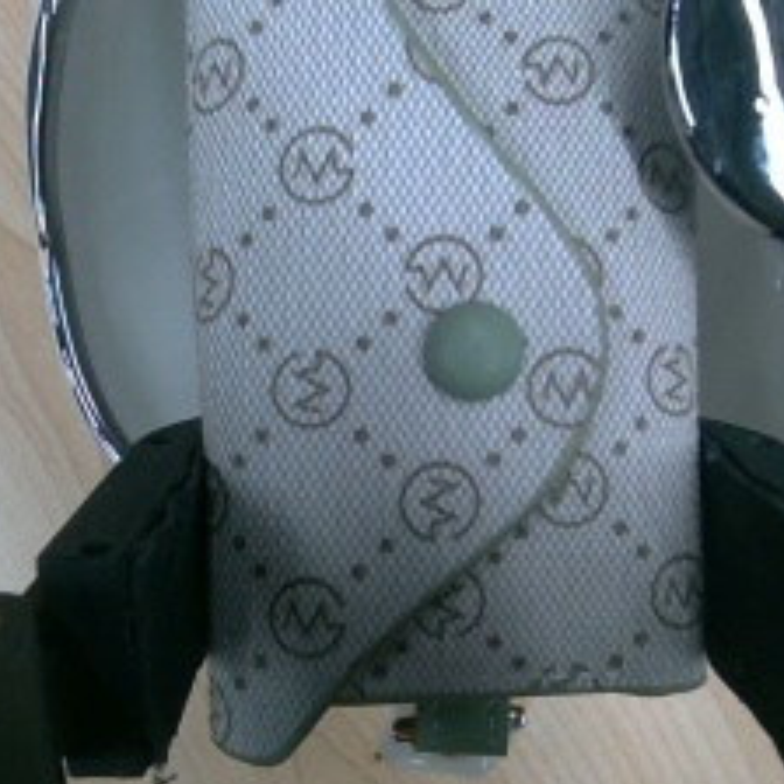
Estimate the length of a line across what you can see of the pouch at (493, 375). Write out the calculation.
Real size ~ 5.0 cm
Edges: (205, 382), (695, 371)
Size in pixels = sqrt((695 - 205)**2 + (382 - 371)**2) = 490 px
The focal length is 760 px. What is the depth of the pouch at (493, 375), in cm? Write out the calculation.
Distance from the camera = focal length * real size / size in pixels = 760 * 5.0 / 490 = 7.8 cm
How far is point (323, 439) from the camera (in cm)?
7.6
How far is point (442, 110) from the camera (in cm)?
7.3
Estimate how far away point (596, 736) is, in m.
0.21
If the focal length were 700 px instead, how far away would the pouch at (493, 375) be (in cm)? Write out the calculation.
Distance from the camera = focal length * real size / size in pixels = 700 * 5.0 / 490 = 7.1 cm
